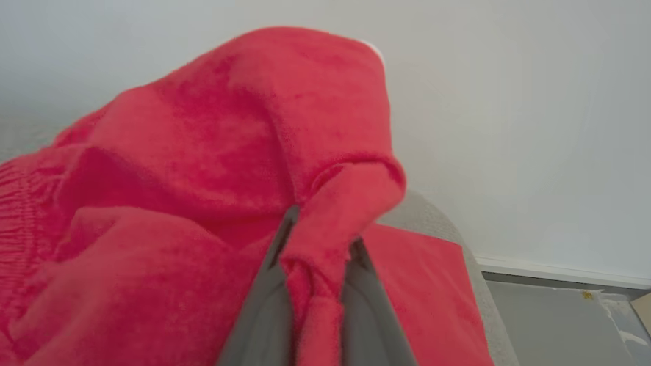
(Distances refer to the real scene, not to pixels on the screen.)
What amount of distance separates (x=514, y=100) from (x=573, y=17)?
87 millimetres

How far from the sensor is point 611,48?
33.8 cm

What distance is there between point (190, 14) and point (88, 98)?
0.141 metres

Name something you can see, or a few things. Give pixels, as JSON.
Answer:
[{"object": "red shorts", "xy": [190, 207]}]

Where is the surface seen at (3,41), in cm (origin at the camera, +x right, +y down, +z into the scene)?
(-28.2, -12.4, 31.6)

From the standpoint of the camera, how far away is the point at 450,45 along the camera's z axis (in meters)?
0.338

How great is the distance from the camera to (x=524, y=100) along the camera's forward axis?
0.379 meters

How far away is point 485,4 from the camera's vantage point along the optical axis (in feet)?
1.029

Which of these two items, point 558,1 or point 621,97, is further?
point 621,97

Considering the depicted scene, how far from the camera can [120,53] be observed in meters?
0.331

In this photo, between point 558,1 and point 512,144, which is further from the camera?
point 512,144

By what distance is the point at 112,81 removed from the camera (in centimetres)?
34.8

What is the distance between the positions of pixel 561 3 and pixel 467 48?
8.3 centimetres

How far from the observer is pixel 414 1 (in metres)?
0.311

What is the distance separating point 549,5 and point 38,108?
0.489 m

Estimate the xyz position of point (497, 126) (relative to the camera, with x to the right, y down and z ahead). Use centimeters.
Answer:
(19.2, -6.3, 40.2)

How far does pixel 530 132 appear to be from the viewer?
0.409 m
